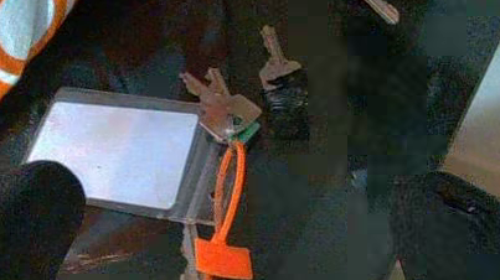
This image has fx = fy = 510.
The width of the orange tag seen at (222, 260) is 1.4 centimeters.
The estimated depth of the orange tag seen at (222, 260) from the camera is 20.2 centimeters.
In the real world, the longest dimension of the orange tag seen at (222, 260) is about 2.3 centimeters.
